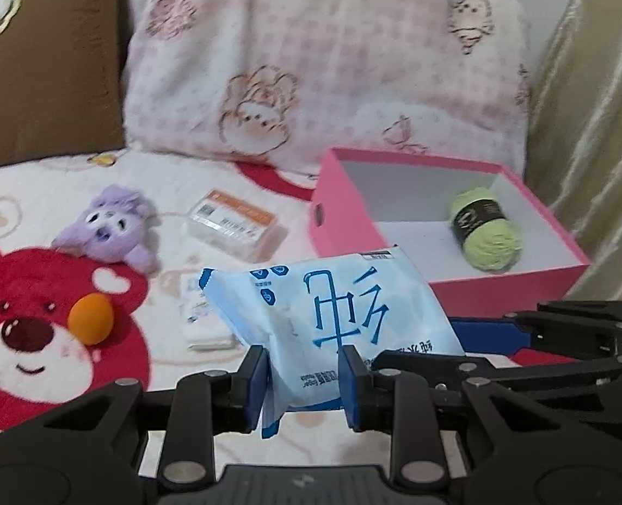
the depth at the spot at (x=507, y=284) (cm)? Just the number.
35.5

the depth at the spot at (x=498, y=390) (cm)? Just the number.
8.7

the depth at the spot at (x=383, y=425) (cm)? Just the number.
9.9

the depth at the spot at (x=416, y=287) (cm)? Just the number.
18.5

